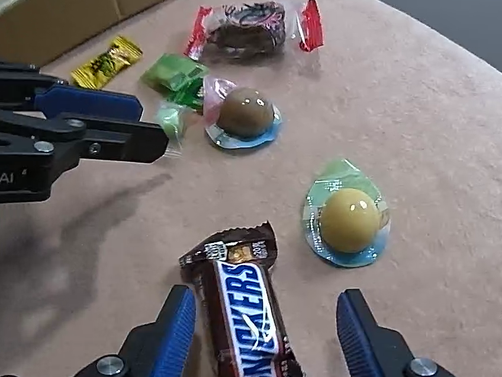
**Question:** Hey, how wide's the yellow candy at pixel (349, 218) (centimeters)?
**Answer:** 2.7 cm

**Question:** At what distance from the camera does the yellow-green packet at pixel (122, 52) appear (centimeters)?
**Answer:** 22.1 cm

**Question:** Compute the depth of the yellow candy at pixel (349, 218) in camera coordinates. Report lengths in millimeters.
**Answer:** 151 mm

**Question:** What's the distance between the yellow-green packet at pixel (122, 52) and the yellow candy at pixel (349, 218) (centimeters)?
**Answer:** 18.6 cm

